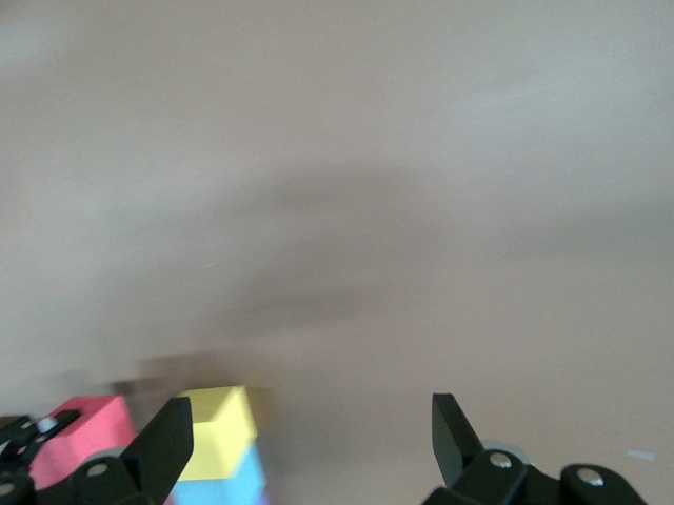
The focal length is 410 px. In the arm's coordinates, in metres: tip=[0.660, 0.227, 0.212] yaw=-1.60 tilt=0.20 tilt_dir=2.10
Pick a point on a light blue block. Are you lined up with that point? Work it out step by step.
Light blue block: pixel (244, 488)
Going straight down, the gripper lands at: (365, 269)
Error right in the picture ≈ -0.117 m
Error up in the picture ≈ -0.226 m
Picture right, in the arm's axes = (cos(yaw), sin(yaw)) = (cos(-1.60), sin(-1.60)) = (-0.029, -1.000)
Picture up, in the arm's axes = (-sin(yaw), cos(yaw)) = (1.000, -0.029)
Move = error right * picture right + error up * picture up = -0.117 * (-0.029, -1.000) + (-0.226) * (1.000, -0.029) = (-0.223, 0.124) m
New position = tip + move = (0.660, 0.227) + (-0.223, 0.124) = (0.437, 0.351) m
Length of the move = sqrt((-0.223)^2 + 0.124^2) = 0.255 m
Lined up (within 0.02 m)? 0.255 >= 0.02, so no
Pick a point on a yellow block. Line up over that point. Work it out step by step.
Yellow block: pixel (223, 425)
Going straight down, the gripper lands at: (365, 269)
Error right in the picture ≈ -0.128 m
Error up in the picture ≈ -0.145 m
Picture right, in the arm's axes = (cos(yaw), sin(yaw)) = (cos(-1.60), sin(-1.60)) = (-0.029, -1.000)
Picture up, in the arm's axes = (-sin(yaw), cos(yaw)) = (1.000, -0.029)
Move = error right * picture right + error up * picture up = -0.128 * (-0.029, -1.000) + (-0.145) * (1.000, -0.029) = (-0.141, 0.132) m
New position = tip + move = (0.660, 0.227) + (-0.141, 0.132) = (0.519, 0.359) m
Length of the move = sqrt((-0.141)^2 + 0.132^2) = 0.193 m
Lined up before moving (within 0.02 m)? 0.193 >= 0.02, so no
